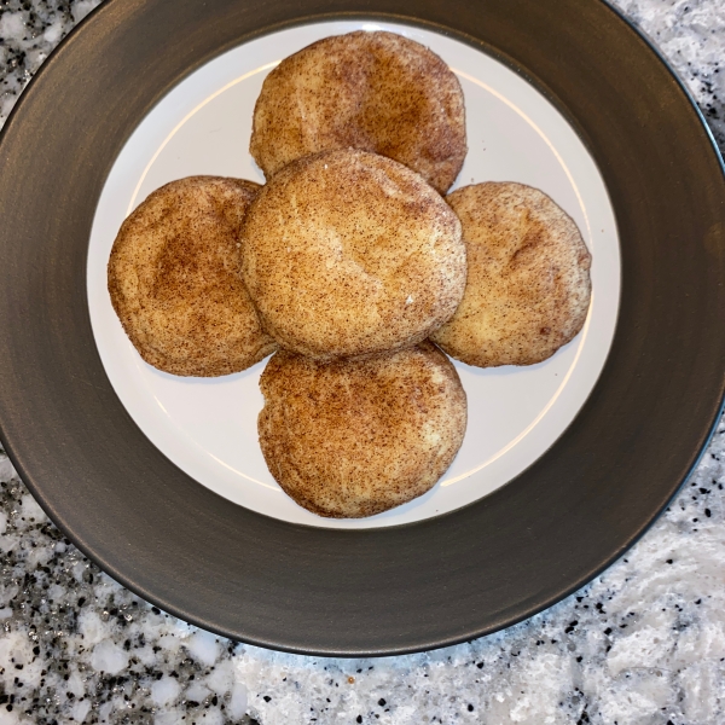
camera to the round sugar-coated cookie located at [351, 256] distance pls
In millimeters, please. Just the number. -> 334
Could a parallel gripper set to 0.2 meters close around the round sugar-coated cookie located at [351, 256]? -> Yes
